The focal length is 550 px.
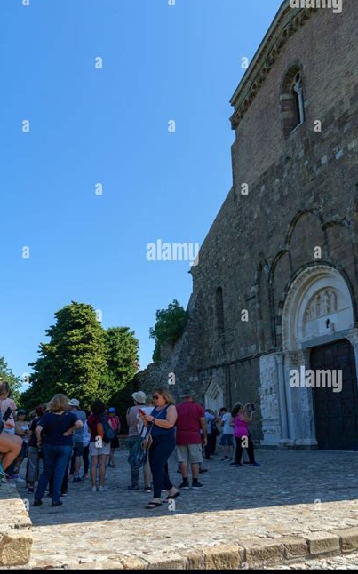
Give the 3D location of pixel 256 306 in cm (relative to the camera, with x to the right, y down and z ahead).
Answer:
(253, 65, 1810)

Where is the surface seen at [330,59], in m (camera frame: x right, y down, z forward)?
(4.18, -6.30, 15.16)

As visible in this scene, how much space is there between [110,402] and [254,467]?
20.2 metres

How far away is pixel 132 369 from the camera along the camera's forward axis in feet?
118

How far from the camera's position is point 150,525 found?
5.51 m

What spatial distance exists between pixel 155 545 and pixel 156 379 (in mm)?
22568

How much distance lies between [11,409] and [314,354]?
33.3 feet

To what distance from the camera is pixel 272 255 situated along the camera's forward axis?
17426 mm

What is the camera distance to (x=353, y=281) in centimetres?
1345

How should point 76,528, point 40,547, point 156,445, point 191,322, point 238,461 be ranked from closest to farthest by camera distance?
point 40,547 → point 76,528 → point 156,445 → point 238,461 → point 191,322

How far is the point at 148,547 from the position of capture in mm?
4389

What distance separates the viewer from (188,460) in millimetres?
8930

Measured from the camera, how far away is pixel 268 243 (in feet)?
58.4

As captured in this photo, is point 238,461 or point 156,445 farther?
point 238,461

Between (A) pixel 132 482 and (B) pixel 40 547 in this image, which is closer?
(B) pixel 40 547

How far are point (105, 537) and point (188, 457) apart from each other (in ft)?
13.4

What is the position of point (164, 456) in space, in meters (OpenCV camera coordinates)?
(-0.18, 2.14, 7.02)

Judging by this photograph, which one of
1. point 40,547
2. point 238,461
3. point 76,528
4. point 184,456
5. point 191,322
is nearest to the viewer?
point 40,547

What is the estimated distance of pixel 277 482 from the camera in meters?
8.73

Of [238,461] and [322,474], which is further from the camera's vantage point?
[238,461]

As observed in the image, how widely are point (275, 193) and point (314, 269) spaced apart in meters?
3.44

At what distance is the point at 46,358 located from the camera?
112 ft

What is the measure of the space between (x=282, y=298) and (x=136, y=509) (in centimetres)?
1072
